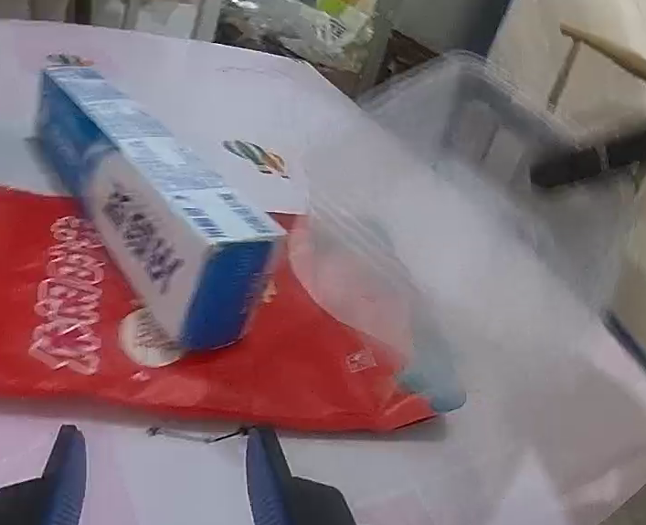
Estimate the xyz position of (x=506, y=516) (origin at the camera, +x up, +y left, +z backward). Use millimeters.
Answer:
(-95, -78, -198)

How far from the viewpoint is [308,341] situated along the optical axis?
22.5 cm

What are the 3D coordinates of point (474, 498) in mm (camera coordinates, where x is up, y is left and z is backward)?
(-87, -63, -201)

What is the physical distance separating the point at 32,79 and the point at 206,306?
32.1 centimetres

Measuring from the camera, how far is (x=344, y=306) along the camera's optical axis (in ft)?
0.810

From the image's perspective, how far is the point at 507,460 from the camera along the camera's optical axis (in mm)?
225

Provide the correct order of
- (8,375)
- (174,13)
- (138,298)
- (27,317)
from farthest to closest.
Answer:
(174,13) > (138,298) > (27,317) > (8,375)

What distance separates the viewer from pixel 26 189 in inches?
10.09

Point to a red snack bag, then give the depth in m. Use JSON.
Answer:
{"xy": [93, 326], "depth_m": 0.186}

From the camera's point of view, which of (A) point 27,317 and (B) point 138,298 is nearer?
(A) point 27,317

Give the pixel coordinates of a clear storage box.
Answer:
(468,107)

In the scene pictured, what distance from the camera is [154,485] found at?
15.2 cm

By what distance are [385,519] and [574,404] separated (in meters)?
0.159

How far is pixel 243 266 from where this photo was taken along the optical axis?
18.3 centimetres

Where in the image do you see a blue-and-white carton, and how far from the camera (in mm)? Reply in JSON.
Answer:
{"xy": [157, 198], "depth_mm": 188}

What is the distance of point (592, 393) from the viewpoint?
0.983 ft

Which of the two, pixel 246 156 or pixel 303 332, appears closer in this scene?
pixel 303 332

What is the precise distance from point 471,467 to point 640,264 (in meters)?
1.586

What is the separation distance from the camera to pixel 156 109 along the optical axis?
40.6 centimetres

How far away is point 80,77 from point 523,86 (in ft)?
6.165
